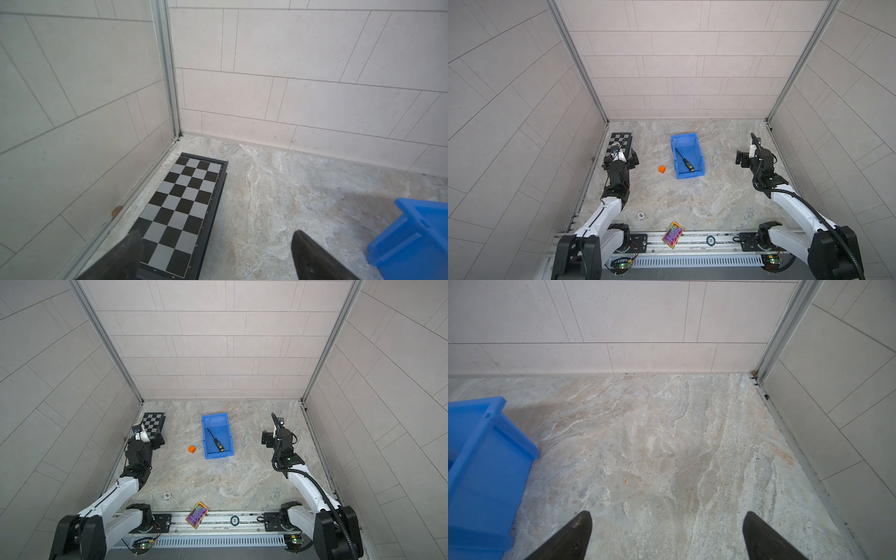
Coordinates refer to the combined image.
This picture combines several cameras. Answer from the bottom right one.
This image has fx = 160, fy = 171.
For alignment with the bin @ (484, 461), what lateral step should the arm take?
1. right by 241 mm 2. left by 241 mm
2
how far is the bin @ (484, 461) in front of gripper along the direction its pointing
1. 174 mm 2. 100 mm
2
